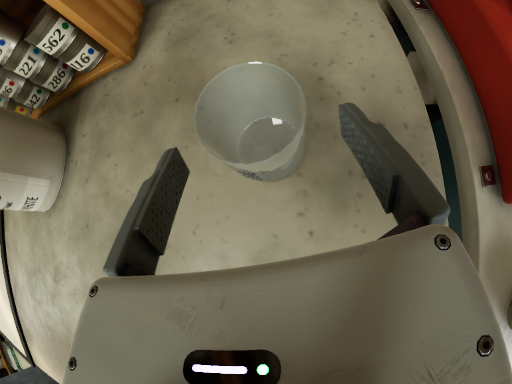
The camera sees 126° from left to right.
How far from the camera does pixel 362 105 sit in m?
0.229

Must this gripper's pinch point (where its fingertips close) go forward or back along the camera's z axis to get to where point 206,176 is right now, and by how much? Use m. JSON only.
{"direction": "forward", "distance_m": 0.116}

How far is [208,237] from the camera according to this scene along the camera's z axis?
0.826 feet

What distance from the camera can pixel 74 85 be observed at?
322 millimetres

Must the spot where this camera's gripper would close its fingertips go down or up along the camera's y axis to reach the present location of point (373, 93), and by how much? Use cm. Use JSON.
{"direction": "up", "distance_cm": 8.0}

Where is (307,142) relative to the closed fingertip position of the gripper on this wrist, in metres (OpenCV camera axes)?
(0.053, -0.019, 0.096)

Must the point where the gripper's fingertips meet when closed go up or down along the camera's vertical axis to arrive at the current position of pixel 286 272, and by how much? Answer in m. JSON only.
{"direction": "down", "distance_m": 0.050}

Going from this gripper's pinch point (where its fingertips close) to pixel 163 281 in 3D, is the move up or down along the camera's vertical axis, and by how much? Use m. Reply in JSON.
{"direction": "down", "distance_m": 0.056}

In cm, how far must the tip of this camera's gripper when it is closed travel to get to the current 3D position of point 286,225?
11.9

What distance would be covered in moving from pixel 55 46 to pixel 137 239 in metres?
0.381

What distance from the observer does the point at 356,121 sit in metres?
0.106

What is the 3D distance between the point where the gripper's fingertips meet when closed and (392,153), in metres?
0.083

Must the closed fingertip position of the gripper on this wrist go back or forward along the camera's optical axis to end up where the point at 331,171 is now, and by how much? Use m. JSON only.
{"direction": "forward", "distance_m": 0.089}

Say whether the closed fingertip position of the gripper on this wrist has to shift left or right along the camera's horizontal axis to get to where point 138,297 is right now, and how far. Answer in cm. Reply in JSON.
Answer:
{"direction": "left", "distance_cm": 3.2}

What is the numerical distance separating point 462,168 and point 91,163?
21.01 inches

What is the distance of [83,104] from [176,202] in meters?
0.375

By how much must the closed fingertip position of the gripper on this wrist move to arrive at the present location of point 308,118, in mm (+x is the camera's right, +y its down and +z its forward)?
(56, -47, 98)

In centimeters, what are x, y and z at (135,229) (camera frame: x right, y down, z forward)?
(-5.4, 1.7, 9.4)

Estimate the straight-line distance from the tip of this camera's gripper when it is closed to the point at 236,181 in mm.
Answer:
113

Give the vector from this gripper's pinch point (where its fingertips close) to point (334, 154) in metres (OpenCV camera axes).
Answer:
(0.081, -0.006, 0.089)
